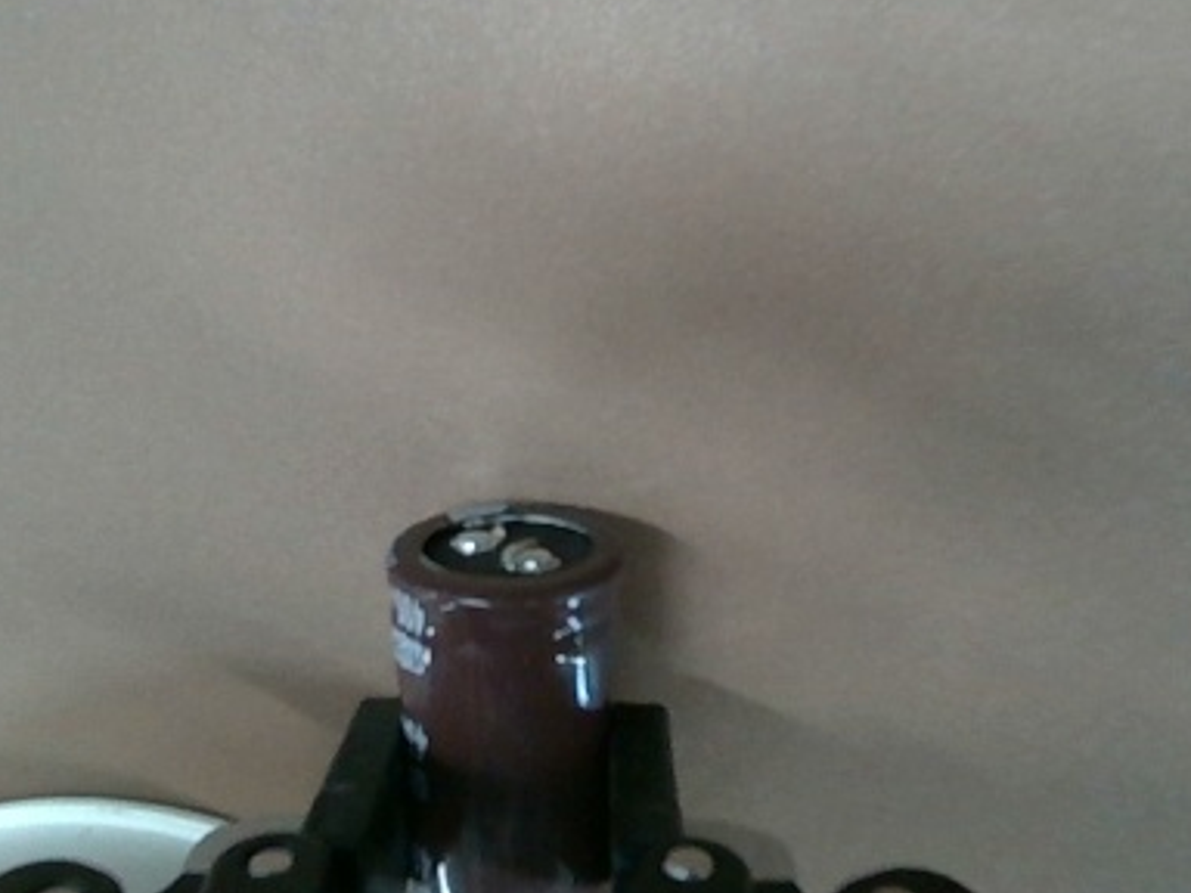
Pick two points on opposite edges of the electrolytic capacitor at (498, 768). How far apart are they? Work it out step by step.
Physical size: about 2.3 cm
Opposite edges: (417, 768), (603, 768)
Size in pixels = 603 - 417 = 186 px
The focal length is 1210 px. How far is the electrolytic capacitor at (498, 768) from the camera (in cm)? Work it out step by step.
Depth = focal length * physical size / size in pixels = 1210 * 2.3 / 186 = 15.0 cm
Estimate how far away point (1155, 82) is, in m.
0.140
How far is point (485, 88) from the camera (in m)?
0.154
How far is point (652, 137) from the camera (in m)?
0.152
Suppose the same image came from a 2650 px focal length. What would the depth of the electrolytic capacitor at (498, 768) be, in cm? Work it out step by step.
Depth = focal length * physical size / size in pixels = 2650 * 2.3 / 186 = 32.8 cm
